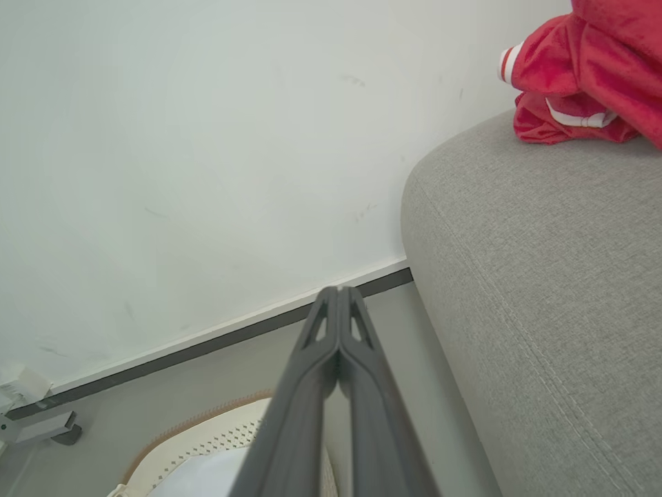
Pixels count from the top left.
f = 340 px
Measured from the camera, the surface at (x=592, y=287) is 19.7 cm away.
The straight-line distance between the surface at (x=478, y=205) and the surface at (x=193, y=186) is 49.8 cm.
The distance between the lens and the surface at (x=478, y=205) is 31.6 cm.
The z-distance from the camera to the surface at (x=207, y=32) is 50.2 cm.
The surface at (x=478, y=109) and the surface at (x=592, y=287) are 46.7 cm apart.
The distance separating the surface at (x=388, y=217) and the surface at (x=207, y=32) is roughly 42.1 cm.
